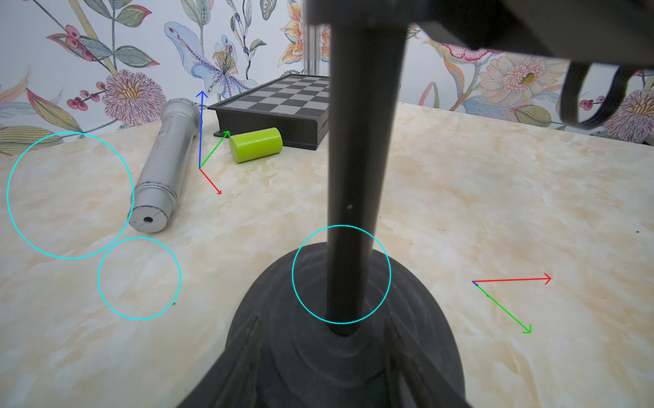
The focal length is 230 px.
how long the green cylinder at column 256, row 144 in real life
0.060 meters.
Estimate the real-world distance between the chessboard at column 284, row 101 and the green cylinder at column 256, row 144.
0.119 meters.
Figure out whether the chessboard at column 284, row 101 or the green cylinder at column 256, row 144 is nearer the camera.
The green cylinder.
